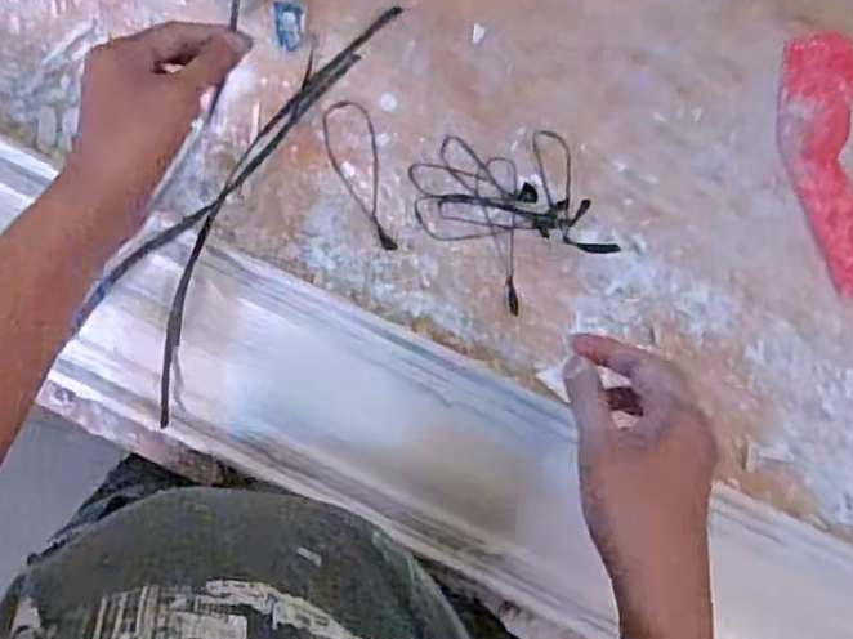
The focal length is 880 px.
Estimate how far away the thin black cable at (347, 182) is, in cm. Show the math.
Endpoints: (354, 101), (386, 251)
Real span ≈ 11.6 cm
Apparent span = √((386 − 354)² + (251 − 101)²) = 153 px
Distance from the camera = focal length × real span / apparent span = 880 × 11.6 / 153 = 66.7 cm
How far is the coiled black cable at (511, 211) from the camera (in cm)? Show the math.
Endpoints: (419, 160), (517, 318)
Real span ≈ 13.9 cm
Apparent span = √((517 − 419)² + (318 − 160)²) = 186 px
Distance from the camera = focal length × real span / apparent span = 880 × 13.9 / 186 = 65.8 cm
